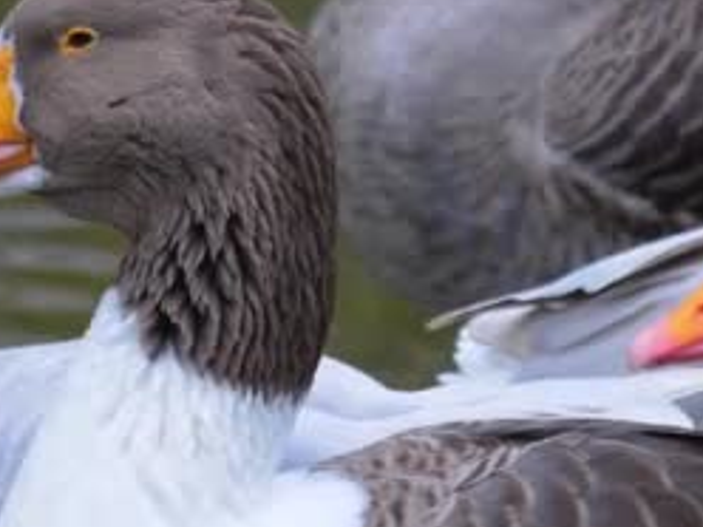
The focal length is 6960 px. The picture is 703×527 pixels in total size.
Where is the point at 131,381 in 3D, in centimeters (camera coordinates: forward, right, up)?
(1026, -32, -17)

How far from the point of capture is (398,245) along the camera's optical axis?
1659 centimetres

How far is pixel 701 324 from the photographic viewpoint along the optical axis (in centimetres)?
960

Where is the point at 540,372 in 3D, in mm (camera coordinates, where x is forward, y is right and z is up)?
(13353, 361, -209)

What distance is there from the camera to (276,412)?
10.4 meters

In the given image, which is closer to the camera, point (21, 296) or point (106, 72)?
point (106, 72)

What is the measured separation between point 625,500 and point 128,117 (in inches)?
36.4

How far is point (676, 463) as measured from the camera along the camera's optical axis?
408 inches

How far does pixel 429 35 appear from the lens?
53.6 feet

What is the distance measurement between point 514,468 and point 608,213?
5.41 meters

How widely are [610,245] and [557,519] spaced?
5666 millimetres

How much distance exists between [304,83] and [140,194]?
296mm

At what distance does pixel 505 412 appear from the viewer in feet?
37.5

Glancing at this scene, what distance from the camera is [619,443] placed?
10.4 m

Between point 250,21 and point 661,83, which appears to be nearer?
point 250,21

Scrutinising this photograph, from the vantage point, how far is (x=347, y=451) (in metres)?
11.3

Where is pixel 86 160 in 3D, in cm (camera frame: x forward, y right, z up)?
(1039, -40, 15)

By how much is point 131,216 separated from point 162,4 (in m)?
0.33

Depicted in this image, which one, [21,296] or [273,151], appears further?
[21,296]

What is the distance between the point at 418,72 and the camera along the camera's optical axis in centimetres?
1631

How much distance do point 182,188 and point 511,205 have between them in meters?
5.68
